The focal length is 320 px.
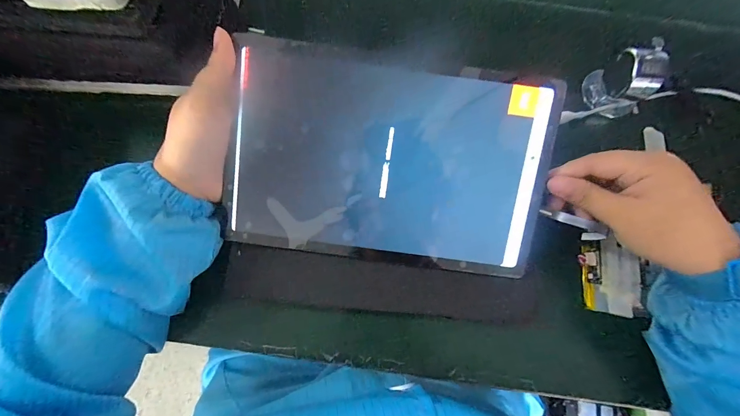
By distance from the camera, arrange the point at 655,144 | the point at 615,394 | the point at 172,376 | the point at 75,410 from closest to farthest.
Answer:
the point at 75,410
the point at 615,394
the point at 655,144
the point at 172,376

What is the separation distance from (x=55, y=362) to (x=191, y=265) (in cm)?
9.1

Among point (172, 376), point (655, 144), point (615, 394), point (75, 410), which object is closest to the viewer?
point (75, 410)

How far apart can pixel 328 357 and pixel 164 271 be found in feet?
0.450

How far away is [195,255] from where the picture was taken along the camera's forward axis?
0.737 ft

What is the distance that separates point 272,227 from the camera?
9.73 inches

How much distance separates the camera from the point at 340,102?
0.229 m

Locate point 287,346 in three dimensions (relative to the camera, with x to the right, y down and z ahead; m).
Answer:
(-0.067, 0.112, 0.256)

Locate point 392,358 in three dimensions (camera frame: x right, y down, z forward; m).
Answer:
(0.019, 0.122, 0.257)

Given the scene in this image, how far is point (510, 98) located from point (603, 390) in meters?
0.246

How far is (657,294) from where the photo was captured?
0.241 m

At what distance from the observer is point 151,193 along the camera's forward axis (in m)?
0.211

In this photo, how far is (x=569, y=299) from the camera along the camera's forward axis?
0.279 meters

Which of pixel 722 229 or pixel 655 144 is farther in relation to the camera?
pixel 655 144

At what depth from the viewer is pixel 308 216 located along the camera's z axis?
0.806 feet

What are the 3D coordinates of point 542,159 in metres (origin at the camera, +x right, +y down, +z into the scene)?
(0.129, -0.037, 0.236)

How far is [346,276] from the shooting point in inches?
10.15

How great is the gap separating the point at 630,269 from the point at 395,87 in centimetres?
25.4

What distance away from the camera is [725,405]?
0.680 feet

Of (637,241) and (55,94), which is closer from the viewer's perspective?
(637,241)

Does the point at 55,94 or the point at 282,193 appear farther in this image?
the point at 55,94

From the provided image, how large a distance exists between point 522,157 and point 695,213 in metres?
0.106

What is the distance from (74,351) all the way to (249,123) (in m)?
0.184
